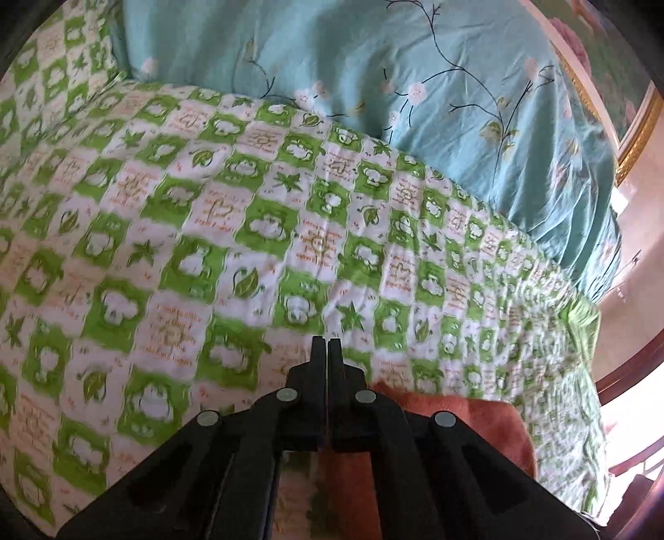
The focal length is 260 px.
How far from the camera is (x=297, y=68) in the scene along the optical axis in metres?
0.207

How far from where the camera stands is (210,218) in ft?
0.476

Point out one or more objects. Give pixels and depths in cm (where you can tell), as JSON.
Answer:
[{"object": "light blue floral quilt", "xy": [374, 62], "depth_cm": 19.7}, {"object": "garment", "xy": [477, 427]}, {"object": "sheet", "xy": [186, 232], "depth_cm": 13.5}]

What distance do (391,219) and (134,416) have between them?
0.223 m

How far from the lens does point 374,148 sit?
8.92 inches

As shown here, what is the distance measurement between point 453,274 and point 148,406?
25.6 centimetres

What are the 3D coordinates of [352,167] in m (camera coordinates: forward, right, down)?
(0.208, 0.022, -0.098)

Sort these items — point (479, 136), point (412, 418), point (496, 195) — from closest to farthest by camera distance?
1. point (412, 418)
2. point (479, 136)
3. point (496, 195)

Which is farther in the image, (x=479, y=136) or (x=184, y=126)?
(x=479, y=136)

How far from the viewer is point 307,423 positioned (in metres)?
0.064

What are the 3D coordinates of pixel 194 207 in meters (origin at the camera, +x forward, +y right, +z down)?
(0.142, -0.083, -0.045)

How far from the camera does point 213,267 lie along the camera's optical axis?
0.136m

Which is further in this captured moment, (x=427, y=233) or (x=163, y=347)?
(x=427, y=233)

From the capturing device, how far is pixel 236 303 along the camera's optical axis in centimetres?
13.5

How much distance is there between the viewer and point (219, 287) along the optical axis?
0.134m

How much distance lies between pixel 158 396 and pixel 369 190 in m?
0.209

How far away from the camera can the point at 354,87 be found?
22.7cm

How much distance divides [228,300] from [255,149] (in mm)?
119
